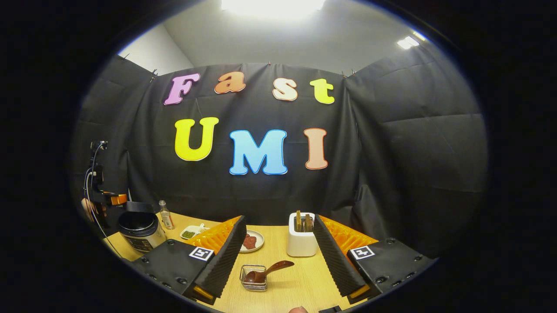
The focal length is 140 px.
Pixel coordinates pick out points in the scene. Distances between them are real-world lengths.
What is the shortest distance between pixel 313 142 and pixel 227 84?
0.79 m

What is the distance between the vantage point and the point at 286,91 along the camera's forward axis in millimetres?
917

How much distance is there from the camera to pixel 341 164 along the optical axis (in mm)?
893

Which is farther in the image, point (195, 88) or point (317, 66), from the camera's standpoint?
point (317, 66)

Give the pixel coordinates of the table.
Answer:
(300, 282)

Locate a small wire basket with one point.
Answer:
(254, 278)

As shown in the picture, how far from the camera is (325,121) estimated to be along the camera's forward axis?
36.33 inches

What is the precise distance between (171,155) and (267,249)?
2.899 feet

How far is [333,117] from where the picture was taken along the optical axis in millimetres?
934

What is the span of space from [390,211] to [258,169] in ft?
2.88

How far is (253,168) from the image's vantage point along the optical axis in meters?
0.84

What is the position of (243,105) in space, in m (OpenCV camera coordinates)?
(-0.246, -0.416, 0.862)

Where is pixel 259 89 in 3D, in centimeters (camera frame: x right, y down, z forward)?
(-14.9, -57.5, 88.5)

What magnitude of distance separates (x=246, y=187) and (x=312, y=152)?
48.5 cm

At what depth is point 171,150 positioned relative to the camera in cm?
74.9

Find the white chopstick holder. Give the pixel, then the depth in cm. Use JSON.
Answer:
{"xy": [301, 241], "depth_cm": 41.2}

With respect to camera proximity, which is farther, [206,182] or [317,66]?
[317,66]

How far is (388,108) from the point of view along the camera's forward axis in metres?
0.62

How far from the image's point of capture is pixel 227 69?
2.755 feet
